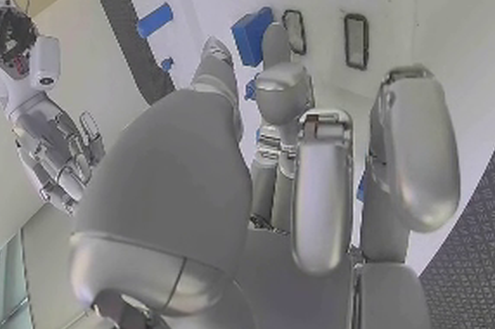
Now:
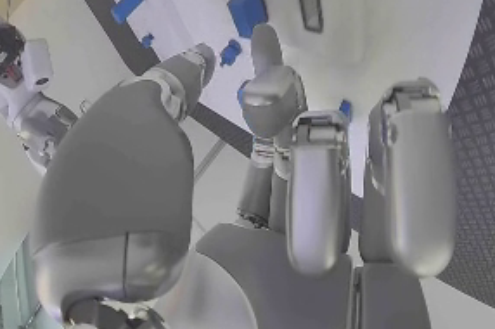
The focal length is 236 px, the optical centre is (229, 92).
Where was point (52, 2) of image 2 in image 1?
[75, 15]
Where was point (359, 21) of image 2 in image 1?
[406, 59]
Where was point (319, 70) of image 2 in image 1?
[353, 113]
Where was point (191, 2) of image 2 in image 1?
[221, 28]
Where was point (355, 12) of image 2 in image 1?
[403, 49]
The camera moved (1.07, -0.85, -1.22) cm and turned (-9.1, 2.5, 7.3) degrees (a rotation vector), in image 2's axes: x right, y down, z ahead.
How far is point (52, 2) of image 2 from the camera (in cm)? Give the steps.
Match in image 1: (75, 15)
Lens distortion: too large to triangulate
Estimated depth ~ 107.7 cm
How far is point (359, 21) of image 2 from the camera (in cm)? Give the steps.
Match in image 1: (406, 59)
Lens distortion: too large to triangulate
Estimated depth ~ 9.9 cm
